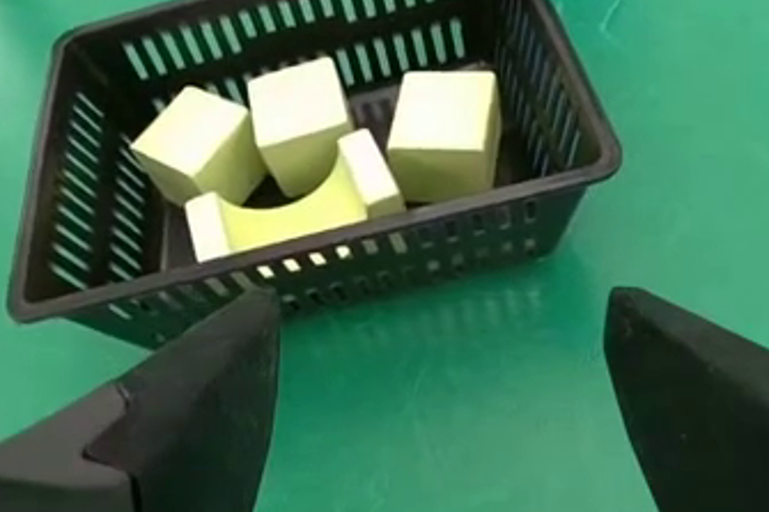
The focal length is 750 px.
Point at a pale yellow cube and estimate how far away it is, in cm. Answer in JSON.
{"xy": [446, 118], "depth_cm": 21.7}
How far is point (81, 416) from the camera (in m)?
0.067
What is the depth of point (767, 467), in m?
0.070
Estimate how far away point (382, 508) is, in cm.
18.8
